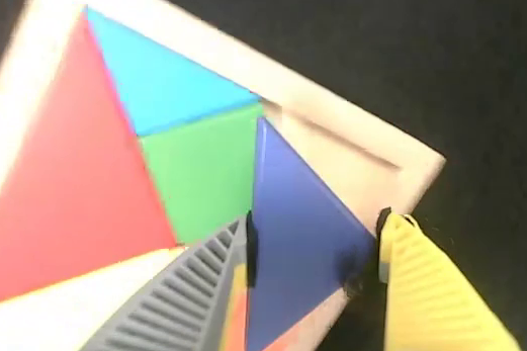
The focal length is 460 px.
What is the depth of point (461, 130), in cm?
14.7
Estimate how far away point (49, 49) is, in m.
0.120
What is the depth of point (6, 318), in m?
0.141
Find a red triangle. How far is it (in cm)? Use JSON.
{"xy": [77, 210], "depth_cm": 13.4}
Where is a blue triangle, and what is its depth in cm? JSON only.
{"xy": [167, 90], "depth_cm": 12.7}
